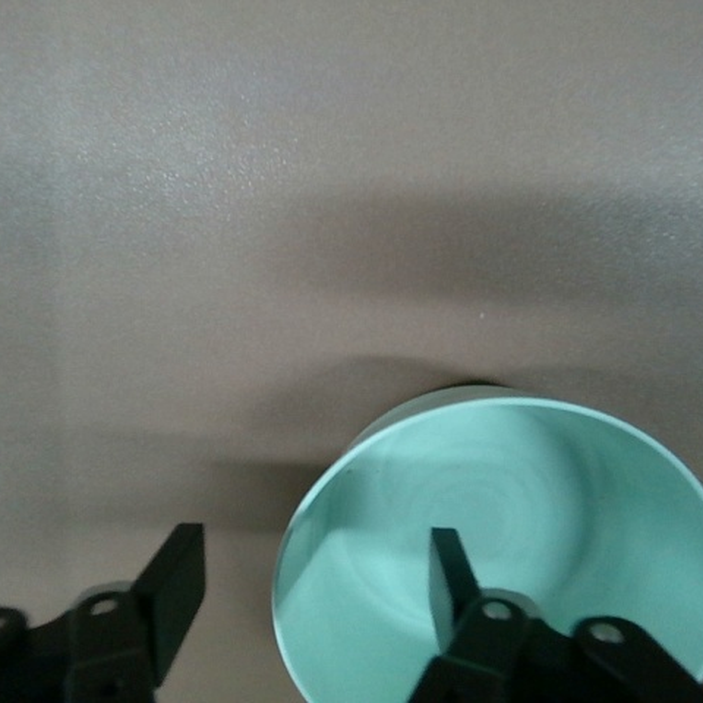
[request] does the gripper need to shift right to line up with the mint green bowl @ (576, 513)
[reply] yes
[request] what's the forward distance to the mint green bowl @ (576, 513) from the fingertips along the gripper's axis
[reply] 2.4 cm
